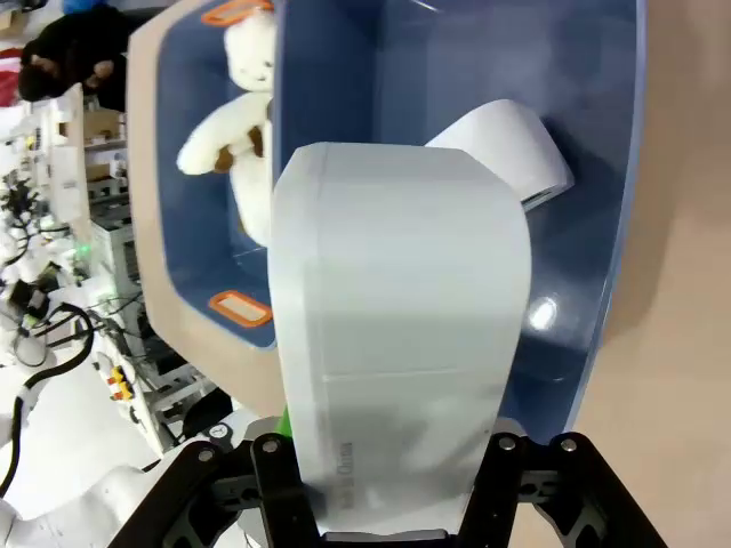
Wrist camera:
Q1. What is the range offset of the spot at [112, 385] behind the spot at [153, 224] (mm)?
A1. The spot at [112, 385] is 1137 millimetres farther back.

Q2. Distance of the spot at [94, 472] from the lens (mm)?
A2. 2542 millimetres from the camera.

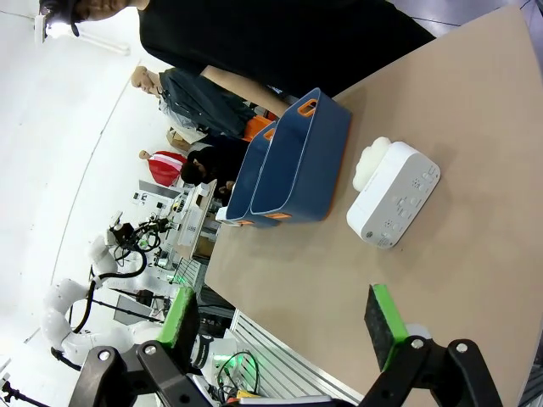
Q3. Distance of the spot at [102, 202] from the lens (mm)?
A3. 4243 millimetres from the camera.

